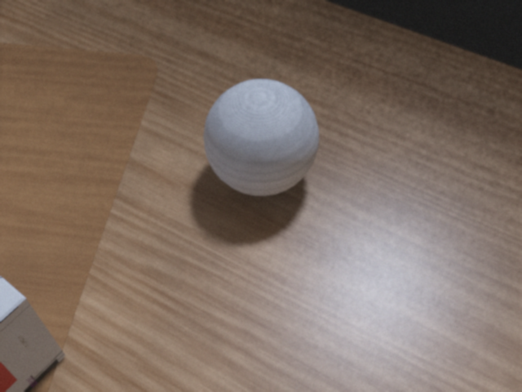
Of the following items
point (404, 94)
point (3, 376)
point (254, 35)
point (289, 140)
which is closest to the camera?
point (3, 376)

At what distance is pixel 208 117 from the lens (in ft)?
1.016

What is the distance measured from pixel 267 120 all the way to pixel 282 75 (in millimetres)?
101

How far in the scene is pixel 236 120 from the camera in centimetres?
29.3

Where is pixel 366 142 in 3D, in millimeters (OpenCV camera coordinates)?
(58, -29, 352)

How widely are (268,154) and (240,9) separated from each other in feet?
0.543

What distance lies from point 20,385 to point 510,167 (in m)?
0.259

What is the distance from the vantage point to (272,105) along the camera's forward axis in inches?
11.53

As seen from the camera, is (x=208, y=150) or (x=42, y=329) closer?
(x=42, y=329)

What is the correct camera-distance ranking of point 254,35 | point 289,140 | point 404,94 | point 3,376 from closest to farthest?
point 3,376
point 289,140
point 404,94
point 254,35

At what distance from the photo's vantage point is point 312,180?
338 mm

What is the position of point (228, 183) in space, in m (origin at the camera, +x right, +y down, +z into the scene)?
(-0.015, -0.006, 0.311)

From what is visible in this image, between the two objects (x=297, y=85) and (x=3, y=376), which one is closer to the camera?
(x=3, y=376)

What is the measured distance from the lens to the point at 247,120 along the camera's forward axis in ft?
0.954

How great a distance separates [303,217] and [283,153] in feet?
0.147

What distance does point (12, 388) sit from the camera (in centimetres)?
26.2

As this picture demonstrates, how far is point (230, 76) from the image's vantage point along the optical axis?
384mm

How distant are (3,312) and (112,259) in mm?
82

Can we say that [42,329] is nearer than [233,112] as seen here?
Yes

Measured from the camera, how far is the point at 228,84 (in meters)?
0.380

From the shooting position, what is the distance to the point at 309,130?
0.301m

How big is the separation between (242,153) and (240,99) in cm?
2.6

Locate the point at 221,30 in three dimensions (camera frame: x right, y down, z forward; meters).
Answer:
(-0.025, -0.104, 0.409)
